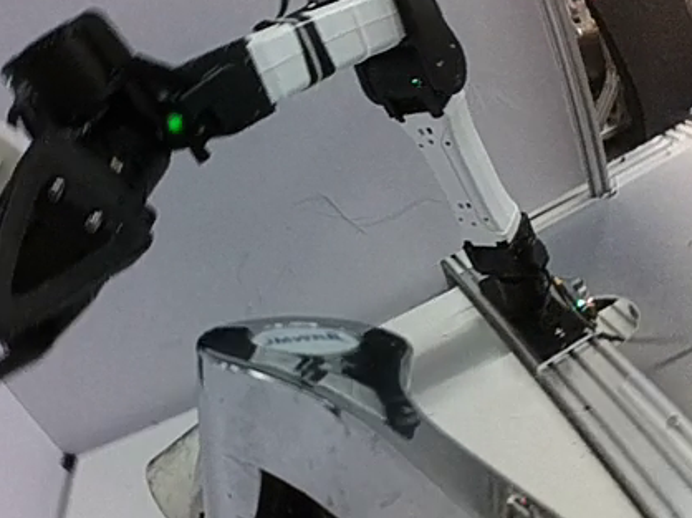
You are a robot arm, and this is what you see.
### Estimate how far from the lens pixel (563, 158) is.
87.4 centimetres

### From where this photo was taken, how far away is pixel (149, 447)?
83.1 centimetres

### Tell me the distance from the viewpoint to pixel (512, 328).
72.3 centimetres

